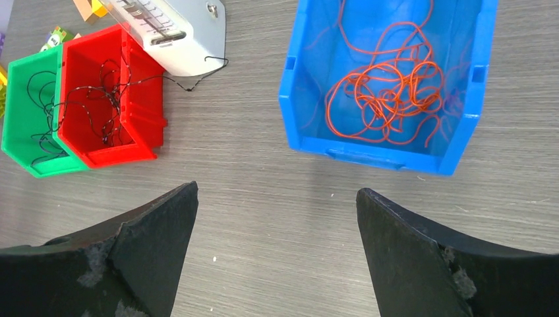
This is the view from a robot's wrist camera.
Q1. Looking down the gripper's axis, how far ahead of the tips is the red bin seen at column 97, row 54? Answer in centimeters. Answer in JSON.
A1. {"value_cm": 30.8}

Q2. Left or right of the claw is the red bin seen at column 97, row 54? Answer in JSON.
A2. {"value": "left"}

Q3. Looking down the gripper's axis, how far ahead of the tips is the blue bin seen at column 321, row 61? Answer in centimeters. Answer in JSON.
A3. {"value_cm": 19.5}

